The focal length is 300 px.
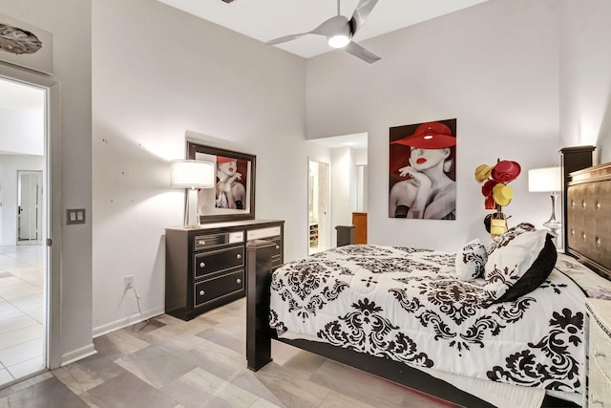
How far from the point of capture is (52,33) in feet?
7.11

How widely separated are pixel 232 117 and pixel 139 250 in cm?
206

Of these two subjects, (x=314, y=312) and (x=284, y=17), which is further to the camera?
(x=284, y=17)

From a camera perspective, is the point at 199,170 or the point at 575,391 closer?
the point at 575,391

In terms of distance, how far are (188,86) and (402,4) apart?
9.06ft

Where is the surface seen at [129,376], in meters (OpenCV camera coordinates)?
(-1.23, 1.21, 2.11)

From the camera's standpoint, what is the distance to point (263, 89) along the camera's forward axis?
181 inches

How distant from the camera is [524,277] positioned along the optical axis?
56.9 inches

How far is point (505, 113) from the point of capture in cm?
362

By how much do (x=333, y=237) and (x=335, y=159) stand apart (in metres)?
1.64

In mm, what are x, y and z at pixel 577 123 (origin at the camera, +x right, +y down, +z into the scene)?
(2403, -710, 2660)

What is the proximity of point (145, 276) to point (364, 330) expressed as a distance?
244cm

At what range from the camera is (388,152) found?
176 inches

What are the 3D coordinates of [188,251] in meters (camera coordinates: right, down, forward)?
(-1.19, 0.48, 3.05)

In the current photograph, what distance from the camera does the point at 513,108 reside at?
11.8 ft

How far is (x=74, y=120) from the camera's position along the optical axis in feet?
7.50

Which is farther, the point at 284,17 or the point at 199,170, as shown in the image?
the point at 284,17

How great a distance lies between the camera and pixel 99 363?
7.45ft

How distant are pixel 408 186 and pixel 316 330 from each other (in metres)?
2.91

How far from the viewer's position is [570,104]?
2.87 meters

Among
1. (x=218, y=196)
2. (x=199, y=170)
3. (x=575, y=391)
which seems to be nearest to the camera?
(x=575, y=391)

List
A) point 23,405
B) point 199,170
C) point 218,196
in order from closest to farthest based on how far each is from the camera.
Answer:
point 23,405
point 199,170
point 218,196

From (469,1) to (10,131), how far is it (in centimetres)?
890
